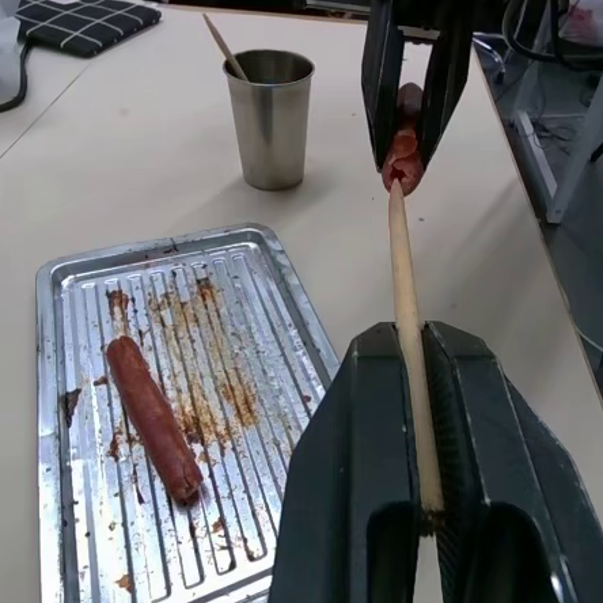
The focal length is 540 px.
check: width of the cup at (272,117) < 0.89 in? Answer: Nope
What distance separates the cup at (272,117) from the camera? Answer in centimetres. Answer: Its depth is about 38.4 cm.
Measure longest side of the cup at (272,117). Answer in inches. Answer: It comes to about 4.0 in.
